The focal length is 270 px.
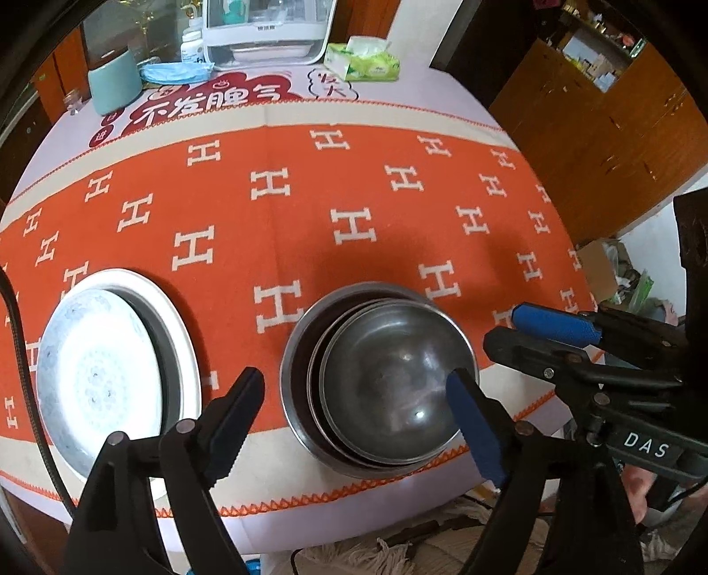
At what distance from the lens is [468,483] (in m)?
0.22

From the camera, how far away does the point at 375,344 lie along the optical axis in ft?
0.60

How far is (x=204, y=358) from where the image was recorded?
21.2 cm

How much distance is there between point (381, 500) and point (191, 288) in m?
0.27

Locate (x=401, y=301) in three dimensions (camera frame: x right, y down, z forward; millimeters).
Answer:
(34, 1, 185)

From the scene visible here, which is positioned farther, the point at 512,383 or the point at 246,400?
the point at 512,383

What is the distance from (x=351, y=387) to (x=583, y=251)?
1.74 m

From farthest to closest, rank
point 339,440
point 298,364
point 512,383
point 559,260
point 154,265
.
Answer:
1. point 559,260
2. point 512,383
3. point 154,265
4. point 298,364
5. point 339,440

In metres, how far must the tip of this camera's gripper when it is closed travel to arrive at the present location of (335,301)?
0.08

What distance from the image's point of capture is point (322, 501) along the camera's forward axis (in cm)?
19.0

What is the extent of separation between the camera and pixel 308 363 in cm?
17.7

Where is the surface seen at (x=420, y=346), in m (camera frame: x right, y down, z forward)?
(0.048, 0.033, 0.186)

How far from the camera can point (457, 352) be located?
0.595 ft

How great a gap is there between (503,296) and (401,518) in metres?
0.28

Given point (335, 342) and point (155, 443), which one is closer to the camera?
point (155, 443)

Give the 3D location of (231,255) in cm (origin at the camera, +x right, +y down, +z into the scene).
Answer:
(-11.9, -4.3, 24.8)

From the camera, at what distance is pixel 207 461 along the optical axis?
6.4 centimetres

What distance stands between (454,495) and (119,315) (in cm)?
36.7

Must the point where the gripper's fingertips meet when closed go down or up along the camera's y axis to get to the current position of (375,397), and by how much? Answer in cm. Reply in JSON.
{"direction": "down", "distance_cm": 3.2}

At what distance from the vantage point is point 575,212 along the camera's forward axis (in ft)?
4.06

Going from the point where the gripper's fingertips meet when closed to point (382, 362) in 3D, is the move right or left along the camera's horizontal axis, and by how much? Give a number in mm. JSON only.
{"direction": "right", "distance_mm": 21}

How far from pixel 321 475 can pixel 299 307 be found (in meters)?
0.15

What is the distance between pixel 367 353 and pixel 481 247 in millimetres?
239

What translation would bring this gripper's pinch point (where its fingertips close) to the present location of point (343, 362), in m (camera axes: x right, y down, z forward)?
(-0.006, 0.006, 0.045)

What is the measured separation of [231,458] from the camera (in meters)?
0.08

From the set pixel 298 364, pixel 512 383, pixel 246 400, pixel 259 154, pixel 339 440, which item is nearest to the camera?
pixel 246 400

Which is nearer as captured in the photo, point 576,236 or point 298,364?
point 298,364
